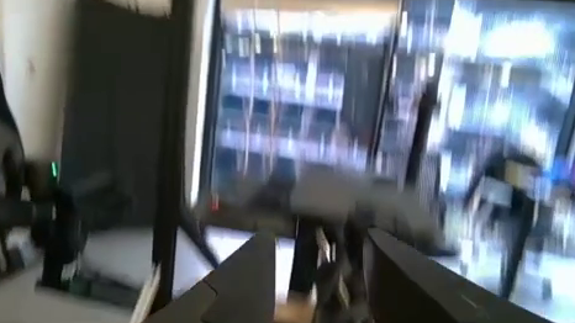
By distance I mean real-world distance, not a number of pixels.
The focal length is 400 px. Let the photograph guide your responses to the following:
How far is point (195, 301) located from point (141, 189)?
349.9 centimetres

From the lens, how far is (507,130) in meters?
3.407

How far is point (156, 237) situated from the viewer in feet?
2.543

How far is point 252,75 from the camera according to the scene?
3.796 meters

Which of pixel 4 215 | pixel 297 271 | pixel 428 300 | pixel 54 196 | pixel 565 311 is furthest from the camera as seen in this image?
pixel 565 311

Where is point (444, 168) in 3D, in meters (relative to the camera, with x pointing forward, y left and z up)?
(3.583, -1.409, -0.063)

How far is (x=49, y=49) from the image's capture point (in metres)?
2.992

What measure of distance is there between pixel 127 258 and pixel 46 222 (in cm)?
26.0

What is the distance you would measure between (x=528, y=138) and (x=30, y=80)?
3.925 m

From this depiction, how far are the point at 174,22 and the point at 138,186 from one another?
2.854 metres

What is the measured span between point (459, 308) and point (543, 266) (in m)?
3.831

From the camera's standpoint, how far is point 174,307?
0.204 ft

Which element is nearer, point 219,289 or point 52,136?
point 219,289

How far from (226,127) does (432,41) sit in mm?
2030

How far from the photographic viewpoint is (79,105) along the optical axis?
307.5 cm

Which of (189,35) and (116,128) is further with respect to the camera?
(116,128)

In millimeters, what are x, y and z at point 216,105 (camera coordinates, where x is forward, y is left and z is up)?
(3928, 690, 543)

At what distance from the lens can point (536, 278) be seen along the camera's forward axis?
319.3 cm

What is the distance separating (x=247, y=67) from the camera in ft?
12.443

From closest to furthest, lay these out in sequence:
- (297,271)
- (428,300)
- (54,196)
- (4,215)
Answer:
(428,300) → (4,215) → (54,196) → (297,271)

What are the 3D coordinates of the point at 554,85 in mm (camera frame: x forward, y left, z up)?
(3261, -2175, 616)

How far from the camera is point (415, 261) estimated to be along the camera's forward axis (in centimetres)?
8.3

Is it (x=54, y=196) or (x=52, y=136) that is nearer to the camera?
(x=54, y=196)
